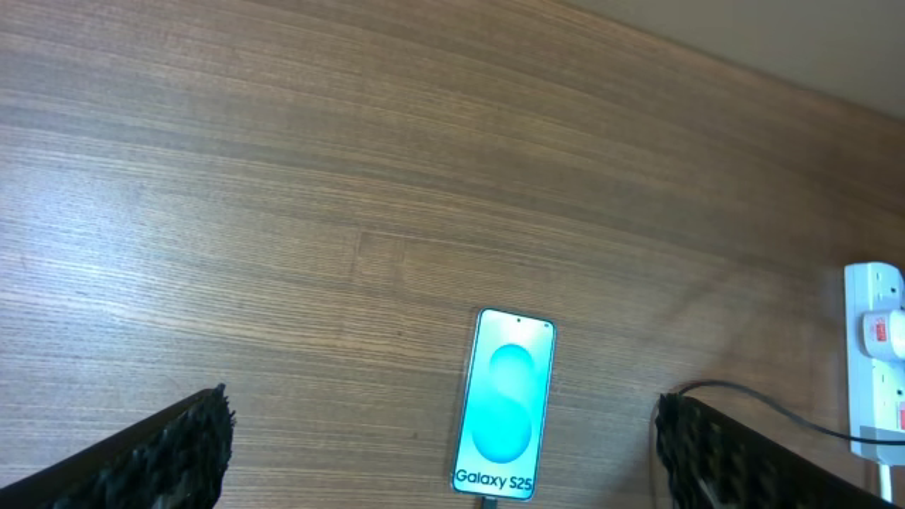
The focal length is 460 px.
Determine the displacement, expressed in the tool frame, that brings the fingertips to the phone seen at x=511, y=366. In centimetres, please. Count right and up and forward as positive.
+4.8, -17.8, +23.1
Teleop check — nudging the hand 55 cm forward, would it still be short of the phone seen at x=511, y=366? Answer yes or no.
no
